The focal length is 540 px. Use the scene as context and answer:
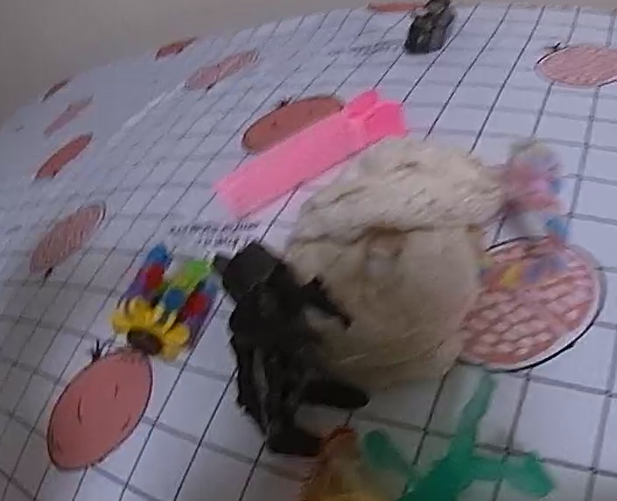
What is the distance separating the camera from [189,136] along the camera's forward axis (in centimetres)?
41.3

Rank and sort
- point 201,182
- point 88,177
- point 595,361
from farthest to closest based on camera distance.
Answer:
1. point 88,177
2. point 201,182
3. point 595,361

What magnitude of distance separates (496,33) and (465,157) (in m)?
0.22

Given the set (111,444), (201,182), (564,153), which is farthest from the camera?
(201,182)

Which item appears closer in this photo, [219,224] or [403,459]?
[403,459]

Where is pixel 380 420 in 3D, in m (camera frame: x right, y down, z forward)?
(0.025, 0.060, 0.182)

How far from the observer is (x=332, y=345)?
7.36 inches

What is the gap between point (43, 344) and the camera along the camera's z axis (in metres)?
0.30

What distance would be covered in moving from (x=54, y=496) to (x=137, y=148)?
0.974 feet

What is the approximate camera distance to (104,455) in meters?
0.22

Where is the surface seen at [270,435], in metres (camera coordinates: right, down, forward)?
(-0.014, 0.060, 0.172)

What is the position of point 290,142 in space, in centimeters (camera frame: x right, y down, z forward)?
(-1.2, -5.9, 29.5)

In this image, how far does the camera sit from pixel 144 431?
221 mm

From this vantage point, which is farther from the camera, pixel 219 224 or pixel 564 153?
pixel 219 224

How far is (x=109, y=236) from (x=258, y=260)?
17.2 centimetres

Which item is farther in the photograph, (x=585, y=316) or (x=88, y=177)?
(x=88, y=177)

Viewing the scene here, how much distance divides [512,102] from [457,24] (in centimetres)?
15.3

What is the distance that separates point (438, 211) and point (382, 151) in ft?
0.18

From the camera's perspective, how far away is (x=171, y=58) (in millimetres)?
609

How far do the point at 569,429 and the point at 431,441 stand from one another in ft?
0.16

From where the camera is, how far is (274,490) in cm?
17.8

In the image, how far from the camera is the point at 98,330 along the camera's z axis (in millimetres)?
285

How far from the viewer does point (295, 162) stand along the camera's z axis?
0.957 ft
